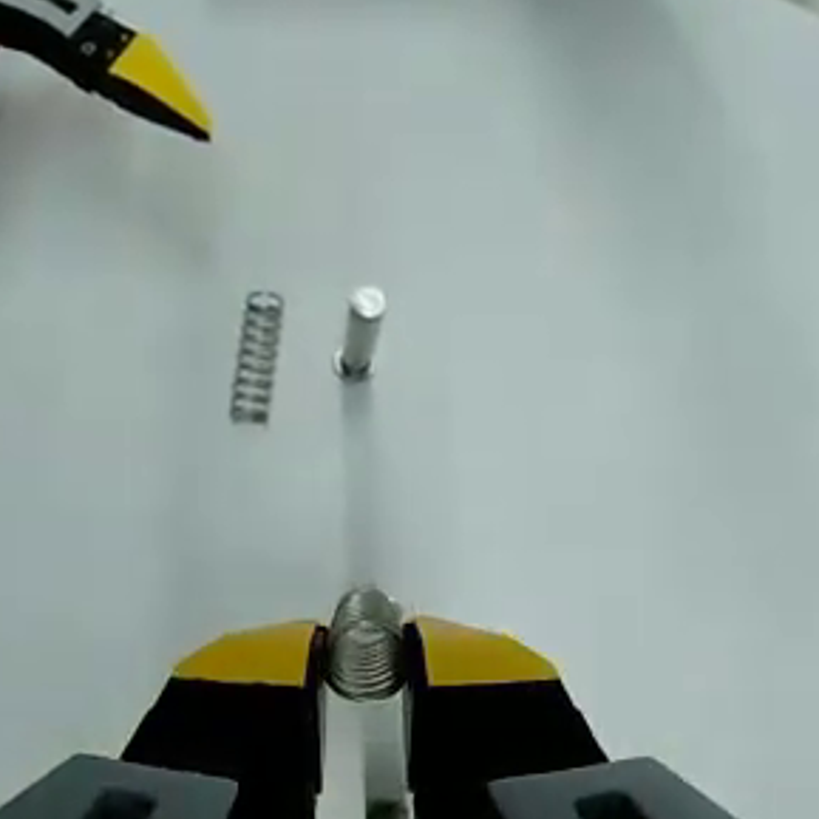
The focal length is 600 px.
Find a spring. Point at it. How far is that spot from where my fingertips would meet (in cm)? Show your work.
Where the fingertips would meet: pixel (361, 636), depth ≈ 12.5 cm
Spring: pixel (259, 332), depth ≈ 24.4 cm
Ahead = object depth - fingertip depth = 24.4 - 12.5 = 11.9 cm
Right of the fingertips ≈ -3.8 cm
Down from the fingertips ≈ -7.4 cm
Straight-line distance = √(ahead² + right² + down²) = √(11.9² + (-3.8)² + (-7.4)²) = 14.5 cm
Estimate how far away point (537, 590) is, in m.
0.211
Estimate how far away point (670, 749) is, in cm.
18.5
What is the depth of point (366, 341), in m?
0.207
